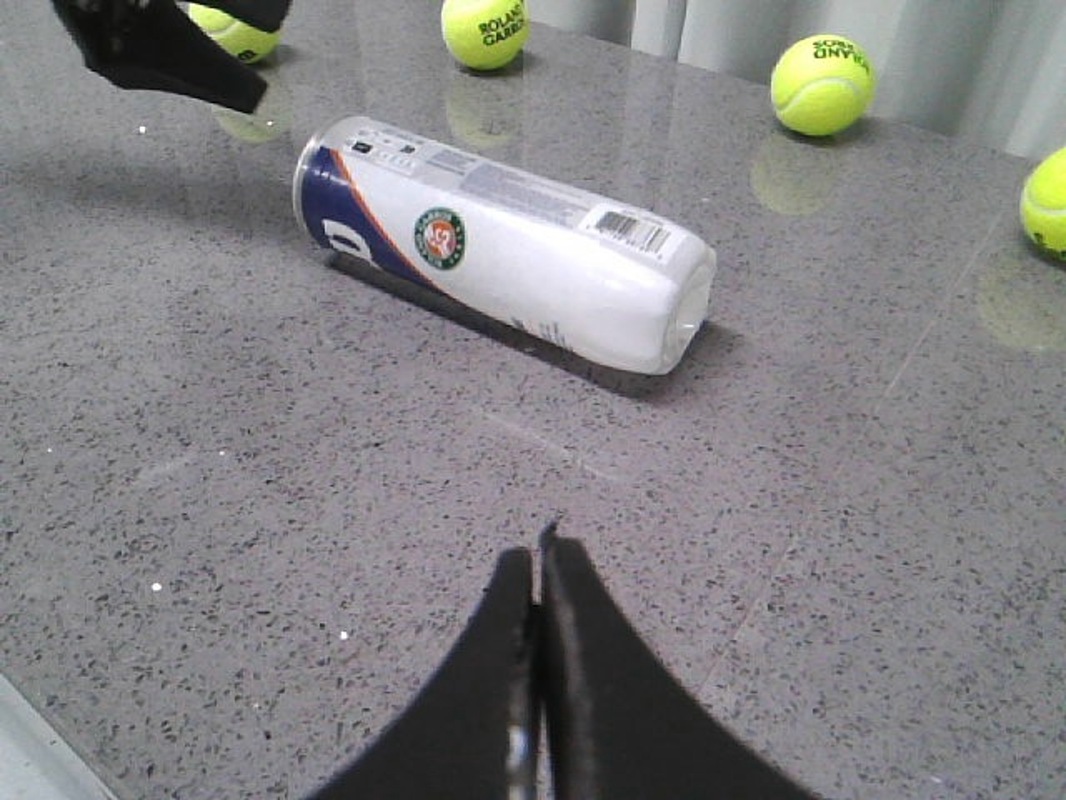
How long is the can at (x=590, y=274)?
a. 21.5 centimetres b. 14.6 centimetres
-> a
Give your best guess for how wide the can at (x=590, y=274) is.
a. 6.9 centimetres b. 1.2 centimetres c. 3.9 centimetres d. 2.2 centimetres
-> a
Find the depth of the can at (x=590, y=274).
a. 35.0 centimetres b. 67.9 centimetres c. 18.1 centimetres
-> a
